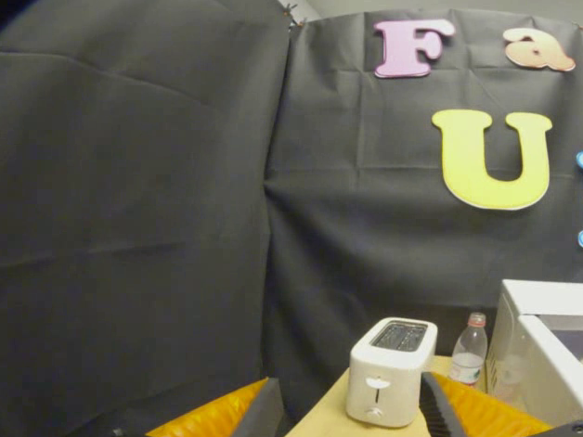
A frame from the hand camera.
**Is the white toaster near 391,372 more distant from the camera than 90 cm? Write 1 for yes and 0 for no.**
0

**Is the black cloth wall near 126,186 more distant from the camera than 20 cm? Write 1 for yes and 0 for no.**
1

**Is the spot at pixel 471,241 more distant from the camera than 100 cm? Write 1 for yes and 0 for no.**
0

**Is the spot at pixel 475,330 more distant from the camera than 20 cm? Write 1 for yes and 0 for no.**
1

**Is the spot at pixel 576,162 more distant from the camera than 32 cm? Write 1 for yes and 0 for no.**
1

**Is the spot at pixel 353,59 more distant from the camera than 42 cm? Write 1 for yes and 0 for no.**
1

